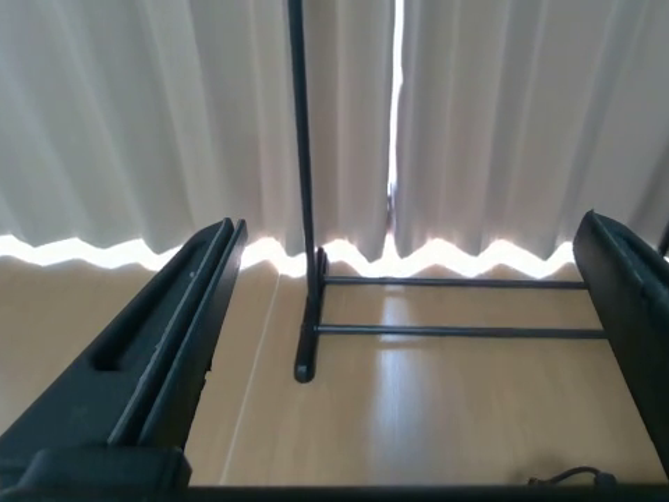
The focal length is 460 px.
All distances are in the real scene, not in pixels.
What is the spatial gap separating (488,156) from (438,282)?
32.2 cm

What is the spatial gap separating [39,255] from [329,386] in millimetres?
881

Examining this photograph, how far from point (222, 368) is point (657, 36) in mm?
1067

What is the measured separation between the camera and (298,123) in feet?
2.59

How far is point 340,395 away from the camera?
88.4cm

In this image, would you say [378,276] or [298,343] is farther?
[378,276]

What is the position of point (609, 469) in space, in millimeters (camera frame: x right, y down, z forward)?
(475, 378, 738)

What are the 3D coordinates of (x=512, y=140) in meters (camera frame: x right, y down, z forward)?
(0.385, -0.240, 0.953)

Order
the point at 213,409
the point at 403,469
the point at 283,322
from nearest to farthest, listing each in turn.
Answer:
1. the point at 403,469
2. the point at 213,409
3. the point at 283,322

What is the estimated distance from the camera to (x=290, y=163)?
1.02m

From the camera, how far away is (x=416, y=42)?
2.773 feet

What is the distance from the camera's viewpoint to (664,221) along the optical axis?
1.03m

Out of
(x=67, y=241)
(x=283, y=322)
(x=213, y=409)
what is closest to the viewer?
(x=213, y=409)

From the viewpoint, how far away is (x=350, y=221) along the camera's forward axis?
1136mm

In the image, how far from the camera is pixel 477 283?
1.09 m

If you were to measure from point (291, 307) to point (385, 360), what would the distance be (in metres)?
0.26

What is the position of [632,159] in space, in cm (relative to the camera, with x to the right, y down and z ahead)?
(66.4, -20.4, 95.3)

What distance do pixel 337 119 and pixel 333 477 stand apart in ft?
2.32

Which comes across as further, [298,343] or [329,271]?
[329,271]

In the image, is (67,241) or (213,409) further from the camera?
(67,241)

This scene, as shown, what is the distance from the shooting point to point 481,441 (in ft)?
2.60

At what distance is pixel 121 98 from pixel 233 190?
0.952 feet

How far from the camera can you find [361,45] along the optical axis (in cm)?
87.3
